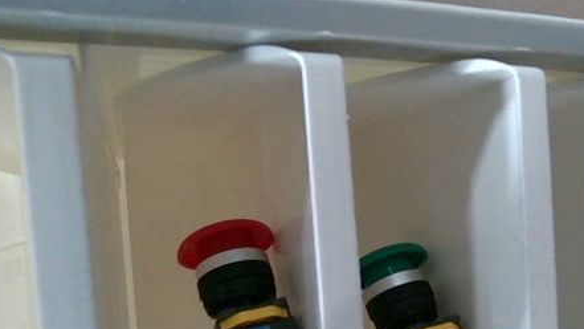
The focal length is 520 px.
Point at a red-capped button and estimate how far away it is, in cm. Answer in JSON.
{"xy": [213, 239], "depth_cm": 19.3}
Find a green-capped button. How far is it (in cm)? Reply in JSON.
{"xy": [401, 256], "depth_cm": 21.6}
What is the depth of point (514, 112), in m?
0.163
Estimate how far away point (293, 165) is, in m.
0.159
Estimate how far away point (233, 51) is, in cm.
13.8
